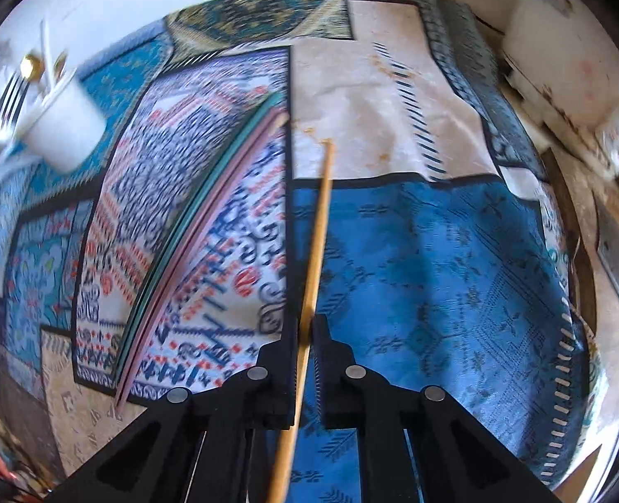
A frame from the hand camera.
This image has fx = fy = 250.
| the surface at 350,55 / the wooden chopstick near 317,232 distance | 20.8 cm |
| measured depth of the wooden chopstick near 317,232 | 14.0 cm |
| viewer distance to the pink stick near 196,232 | 13.9 cm |
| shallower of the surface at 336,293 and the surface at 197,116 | The surface at 336,293 |
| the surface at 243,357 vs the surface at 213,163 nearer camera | The surface at 243,357 |
